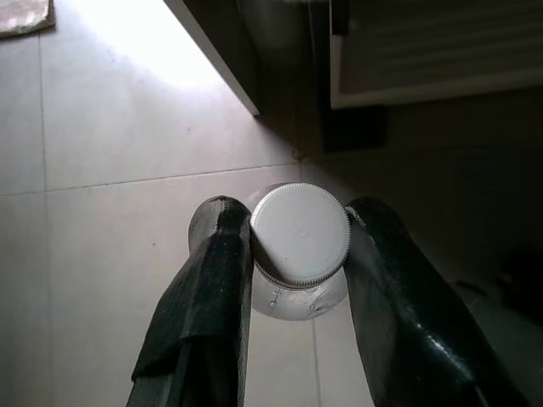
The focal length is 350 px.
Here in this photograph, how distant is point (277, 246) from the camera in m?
0.089

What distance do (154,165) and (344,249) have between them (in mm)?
722

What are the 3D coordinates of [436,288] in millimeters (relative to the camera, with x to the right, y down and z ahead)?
(29, 16, 63)

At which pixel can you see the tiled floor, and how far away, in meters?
(110, 128), 0.774 meters

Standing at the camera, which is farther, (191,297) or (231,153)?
(231,153)

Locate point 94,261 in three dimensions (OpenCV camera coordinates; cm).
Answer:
(-41.1, 13.4, 77.9)

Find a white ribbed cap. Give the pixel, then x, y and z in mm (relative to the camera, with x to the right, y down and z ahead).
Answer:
(299, 242), at (6, 10, 90)

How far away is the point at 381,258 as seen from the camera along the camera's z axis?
7.1 centimetres

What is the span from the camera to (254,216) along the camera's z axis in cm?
9.2

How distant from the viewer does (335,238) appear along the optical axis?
90mm

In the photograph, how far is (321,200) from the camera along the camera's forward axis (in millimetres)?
93

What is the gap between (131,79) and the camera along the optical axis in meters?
0.765

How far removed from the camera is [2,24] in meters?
0.819

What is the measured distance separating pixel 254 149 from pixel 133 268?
37.3 cm

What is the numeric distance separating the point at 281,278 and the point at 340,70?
0.435 m

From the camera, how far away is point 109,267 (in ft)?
2.529

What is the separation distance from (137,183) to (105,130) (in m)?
0.148

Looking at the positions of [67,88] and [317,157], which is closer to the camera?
[317,157]
